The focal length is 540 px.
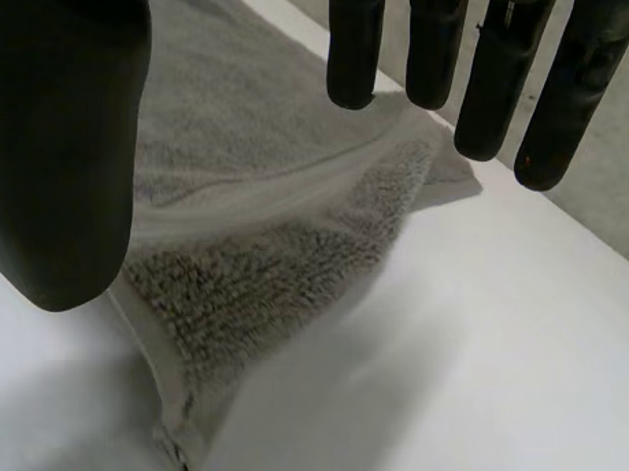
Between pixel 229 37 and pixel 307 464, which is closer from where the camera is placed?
pixel 307 464

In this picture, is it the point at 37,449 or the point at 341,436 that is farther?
the point at 341,436

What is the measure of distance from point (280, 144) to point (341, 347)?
0.144 meters

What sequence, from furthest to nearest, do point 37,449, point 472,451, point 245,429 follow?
1. point 472,451
2. point 245,429
3. point 37,449

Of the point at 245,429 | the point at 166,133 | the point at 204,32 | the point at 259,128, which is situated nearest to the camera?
the point at 245,429

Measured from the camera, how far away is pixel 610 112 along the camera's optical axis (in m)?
0.558

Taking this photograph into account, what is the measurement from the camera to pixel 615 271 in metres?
0.506

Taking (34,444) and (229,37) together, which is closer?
(34,444)

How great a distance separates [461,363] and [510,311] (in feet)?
0.270

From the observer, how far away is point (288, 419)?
0.176m

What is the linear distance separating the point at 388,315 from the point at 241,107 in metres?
0.163

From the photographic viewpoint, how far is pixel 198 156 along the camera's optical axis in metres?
0.263

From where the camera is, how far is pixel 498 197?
0.499 m

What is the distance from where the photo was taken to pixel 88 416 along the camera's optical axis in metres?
0.144

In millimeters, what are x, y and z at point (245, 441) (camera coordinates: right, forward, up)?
(-20, 163, -62)

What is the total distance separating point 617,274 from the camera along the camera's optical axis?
505 millimetres

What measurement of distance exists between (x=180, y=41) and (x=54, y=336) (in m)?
0.262

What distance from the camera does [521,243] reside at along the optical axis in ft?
1.385

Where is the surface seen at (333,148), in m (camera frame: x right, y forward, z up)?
(0.013, 0.344, 0.055)

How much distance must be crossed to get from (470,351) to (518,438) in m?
0.047

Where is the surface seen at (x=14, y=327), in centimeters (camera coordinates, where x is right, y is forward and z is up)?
(-8.4, 15.4, -2.6)

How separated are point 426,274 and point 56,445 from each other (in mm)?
208

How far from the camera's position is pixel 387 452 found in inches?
7.29
